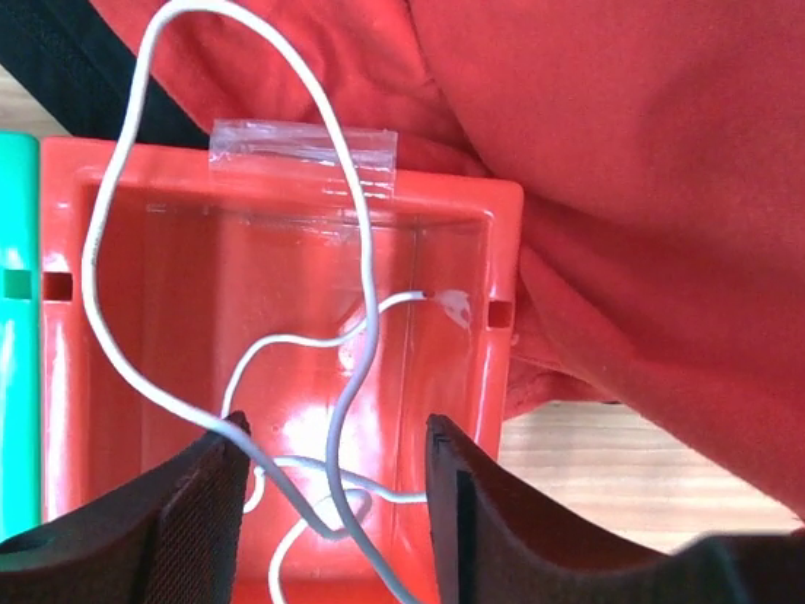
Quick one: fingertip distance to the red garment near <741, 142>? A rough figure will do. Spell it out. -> ten centimetres
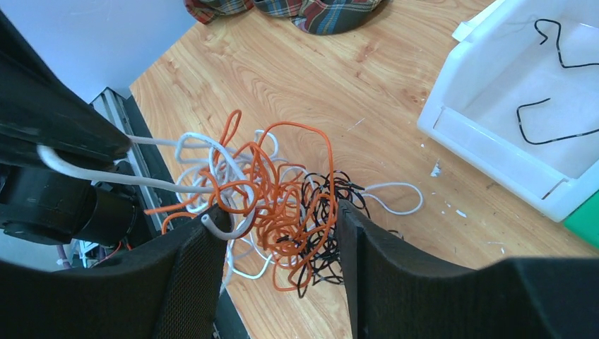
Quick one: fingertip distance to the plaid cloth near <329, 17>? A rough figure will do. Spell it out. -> thirty-two centimetres
